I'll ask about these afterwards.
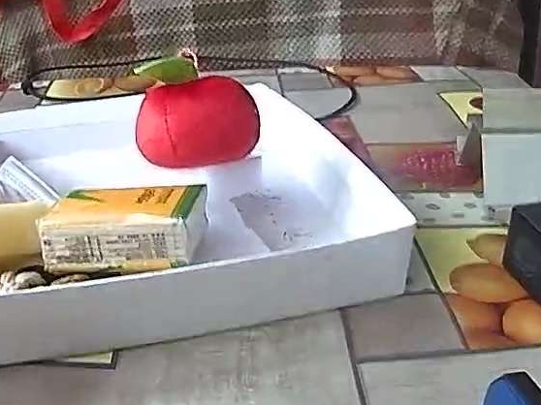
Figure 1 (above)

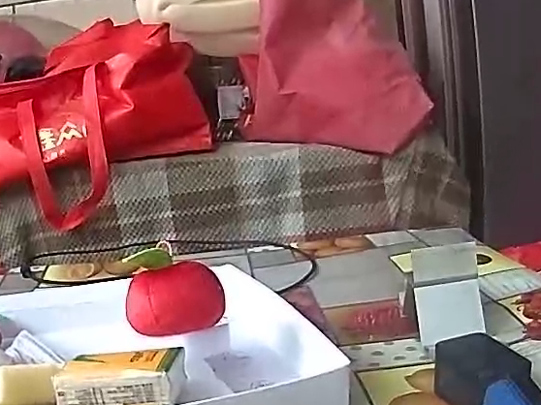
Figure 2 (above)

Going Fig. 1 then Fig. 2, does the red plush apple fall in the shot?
yes
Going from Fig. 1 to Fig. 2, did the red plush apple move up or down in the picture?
down
